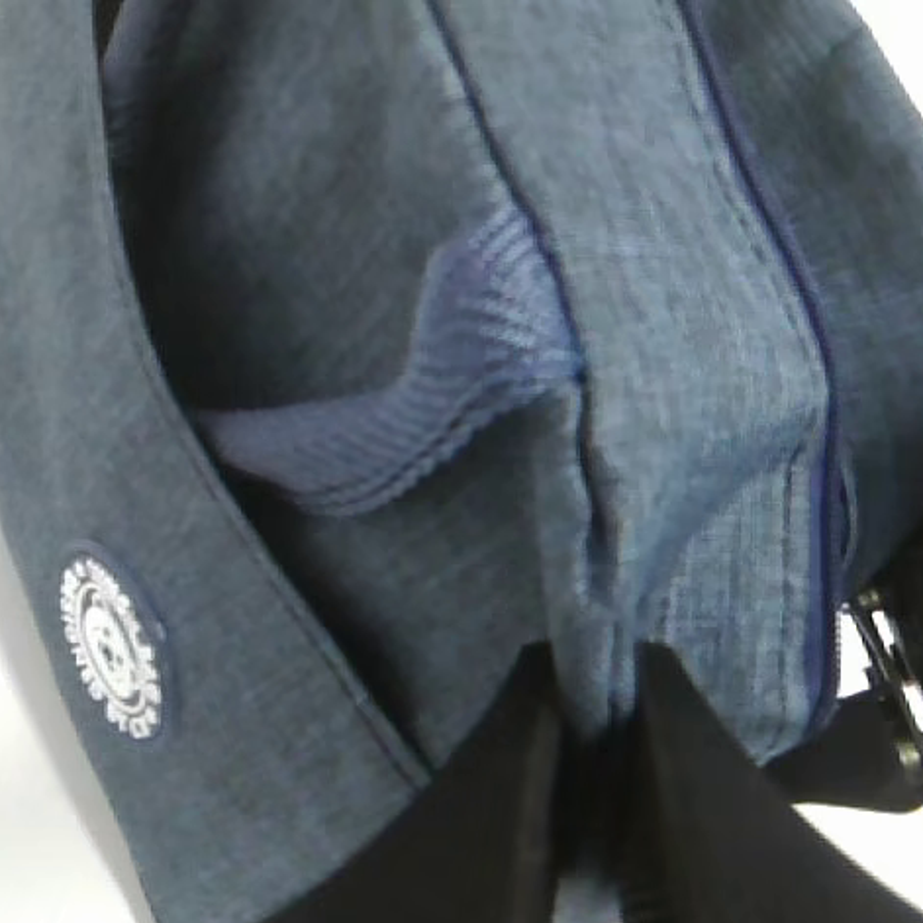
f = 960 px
<question>How much space is there between your fingertips and the white round logo? No need to be exact. Reply in plain English.</question>
<answer>Looks like 10 centimetres.</answer>
<question>Distance between end-effector fingertips and the fabric located at (479,328)? No need to be exact. Reply in plain English.</question>
<answer>5 centimetres from the fingertips.</answer>
